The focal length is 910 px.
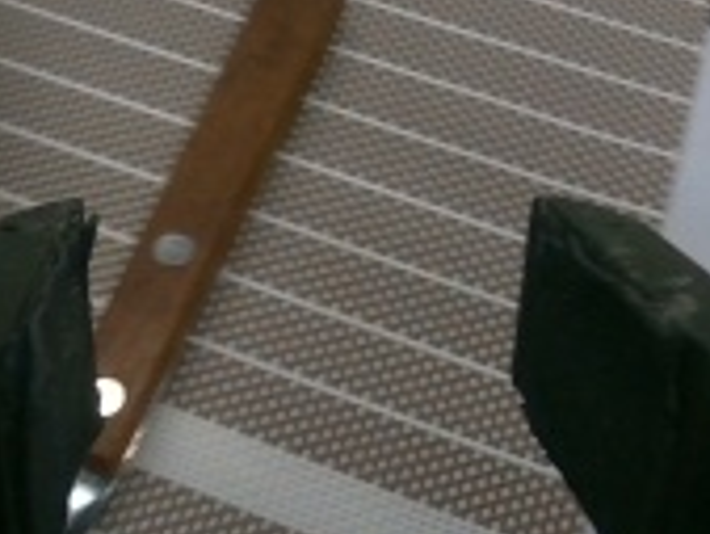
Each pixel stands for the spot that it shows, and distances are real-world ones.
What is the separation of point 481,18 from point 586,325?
10.8 centimetres

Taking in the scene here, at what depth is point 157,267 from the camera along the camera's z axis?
148mm

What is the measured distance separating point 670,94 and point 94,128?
0.11 metres

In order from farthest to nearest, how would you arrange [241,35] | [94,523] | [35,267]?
[241,35] > [94,523] > [35,267]

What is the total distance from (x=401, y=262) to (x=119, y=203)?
0.05 meters

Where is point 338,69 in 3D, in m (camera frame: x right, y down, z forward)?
(-0.004, -0.038, 0.179)

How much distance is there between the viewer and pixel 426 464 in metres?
0.15

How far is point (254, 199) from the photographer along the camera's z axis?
163 mm

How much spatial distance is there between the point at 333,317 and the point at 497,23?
0.07 m

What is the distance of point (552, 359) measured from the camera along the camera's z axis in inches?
4.02

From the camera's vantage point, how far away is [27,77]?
17.0 cm

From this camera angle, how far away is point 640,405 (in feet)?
0.28

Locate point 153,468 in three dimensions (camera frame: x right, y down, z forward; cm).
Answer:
(-3.3, 3.3, 14.5)

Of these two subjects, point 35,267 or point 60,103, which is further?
point 60,103

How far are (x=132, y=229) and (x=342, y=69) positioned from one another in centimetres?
5.2

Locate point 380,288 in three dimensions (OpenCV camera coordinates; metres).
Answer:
(0.004, 0.004, 0.162)

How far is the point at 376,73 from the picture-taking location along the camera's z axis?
179mm

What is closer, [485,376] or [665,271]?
[665,271]

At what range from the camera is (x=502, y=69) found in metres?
0.18

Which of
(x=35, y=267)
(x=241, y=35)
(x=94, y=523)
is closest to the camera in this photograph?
(x=35, y=267)

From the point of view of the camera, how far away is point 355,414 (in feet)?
0.50

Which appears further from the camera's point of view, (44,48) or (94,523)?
(44,48)
